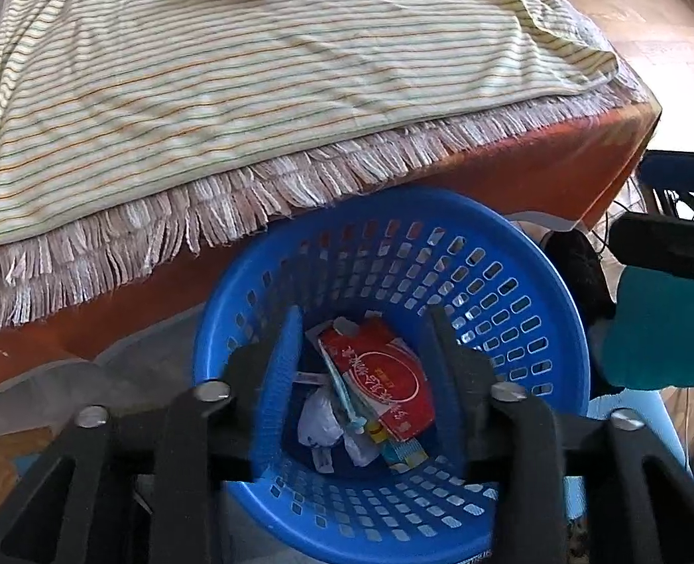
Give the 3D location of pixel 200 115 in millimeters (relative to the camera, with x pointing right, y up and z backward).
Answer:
(-83, 90, -204)

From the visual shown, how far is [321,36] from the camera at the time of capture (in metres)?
0.237

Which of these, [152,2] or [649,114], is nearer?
[152,2]

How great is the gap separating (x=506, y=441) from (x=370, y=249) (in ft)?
0.889

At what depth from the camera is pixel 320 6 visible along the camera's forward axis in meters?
0.247

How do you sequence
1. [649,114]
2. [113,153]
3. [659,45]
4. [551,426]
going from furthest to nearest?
[659,45] → [649,114] → [113,153] → [551,426]

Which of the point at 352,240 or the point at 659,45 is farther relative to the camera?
the point at 659,45

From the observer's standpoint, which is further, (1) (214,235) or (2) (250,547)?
(2) (250,547)

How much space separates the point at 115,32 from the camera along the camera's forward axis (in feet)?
0.703

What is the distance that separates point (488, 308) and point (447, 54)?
0.209 metres

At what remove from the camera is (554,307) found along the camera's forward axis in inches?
10.47

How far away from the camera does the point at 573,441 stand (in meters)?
0.072

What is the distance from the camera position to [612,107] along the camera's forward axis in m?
0.283

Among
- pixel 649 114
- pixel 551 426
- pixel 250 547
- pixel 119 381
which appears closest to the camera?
pixel 551 426

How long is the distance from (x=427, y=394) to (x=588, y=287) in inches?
10.04

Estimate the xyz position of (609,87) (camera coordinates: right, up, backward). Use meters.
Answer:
(0.247, 0.171, -0.291)

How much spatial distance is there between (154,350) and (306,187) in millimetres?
348

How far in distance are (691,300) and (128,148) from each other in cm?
48.0

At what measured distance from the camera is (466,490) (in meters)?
0.283

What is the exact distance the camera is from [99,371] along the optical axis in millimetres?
426

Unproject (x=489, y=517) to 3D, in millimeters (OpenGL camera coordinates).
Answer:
(89, -158, -224)

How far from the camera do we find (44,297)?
0.167 meters

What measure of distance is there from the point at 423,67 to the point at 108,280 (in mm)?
232
